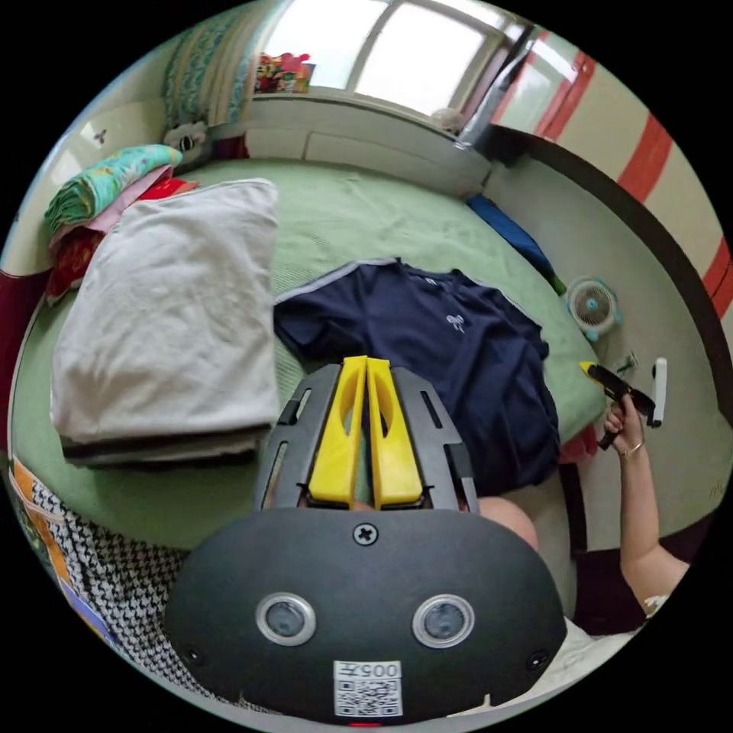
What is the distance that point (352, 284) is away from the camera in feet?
1.242

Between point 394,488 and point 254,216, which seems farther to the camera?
point 254,216

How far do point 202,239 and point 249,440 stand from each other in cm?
22.7

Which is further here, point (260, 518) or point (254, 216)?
point (254, 216)

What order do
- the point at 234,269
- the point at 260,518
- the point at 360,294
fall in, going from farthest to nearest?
the point at 360,294
the point at 234,269
the point at 260,518

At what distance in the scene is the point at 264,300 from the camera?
21.3cm

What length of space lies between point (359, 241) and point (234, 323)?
0.408 meters

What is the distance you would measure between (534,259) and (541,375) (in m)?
0.898

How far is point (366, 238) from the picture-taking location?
1.601ft

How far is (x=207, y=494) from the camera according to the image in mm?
188

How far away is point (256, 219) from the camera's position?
7.96 inches

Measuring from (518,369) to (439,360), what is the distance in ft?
0.640

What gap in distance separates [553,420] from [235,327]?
566 millimetres

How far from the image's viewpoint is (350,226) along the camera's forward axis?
502 mm

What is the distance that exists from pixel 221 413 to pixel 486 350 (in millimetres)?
435

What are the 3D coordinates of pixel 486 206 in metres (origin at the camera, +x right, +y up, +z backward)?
(0.765, 1.093, -1.041)

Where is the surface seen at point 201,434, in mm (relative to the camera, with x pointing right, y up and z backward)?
(-157, -58, -156)

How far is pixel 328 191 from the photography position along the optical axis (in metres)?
0.626

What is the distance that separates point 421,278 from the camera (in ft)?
1.493

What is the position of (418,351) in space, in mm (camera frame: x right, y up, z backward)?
(79, 34, -358)

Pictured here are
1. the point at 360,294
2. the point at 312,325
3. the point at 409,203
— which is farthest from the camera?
the point at 409,203

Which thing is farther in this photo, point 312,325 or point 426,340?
point 426,340

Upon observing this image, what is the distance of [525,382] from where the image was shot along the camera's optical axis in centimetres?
38.2
